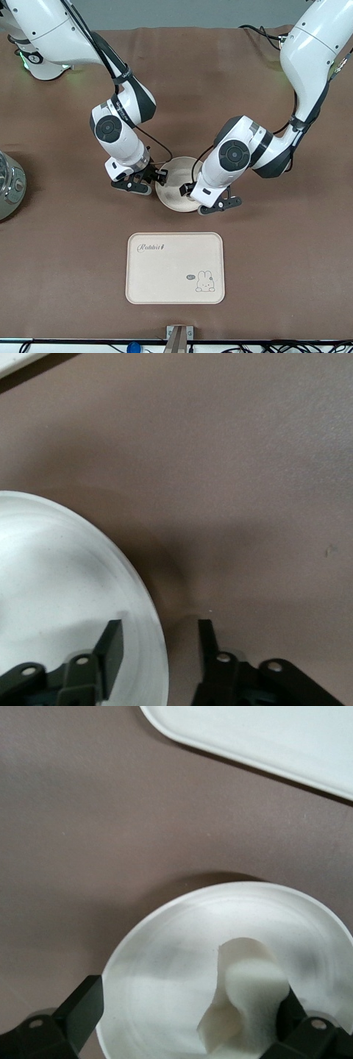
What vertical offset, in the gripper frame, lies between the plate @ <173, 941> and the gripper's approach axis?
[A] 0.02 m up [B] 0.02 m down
[A] 0.02 m up

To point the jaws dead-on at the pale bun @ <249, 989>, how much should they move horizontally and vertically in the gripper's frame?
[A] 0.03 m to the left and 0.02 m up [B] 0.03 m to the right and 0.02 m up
[B] 0.03 m to the right and 0.02 m up

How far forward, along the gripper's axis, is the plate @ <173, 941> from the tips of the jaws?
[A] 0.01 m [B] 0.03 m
[B] 0.03 m

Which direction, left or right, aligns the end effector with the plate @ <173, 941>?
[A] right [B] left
[B] left

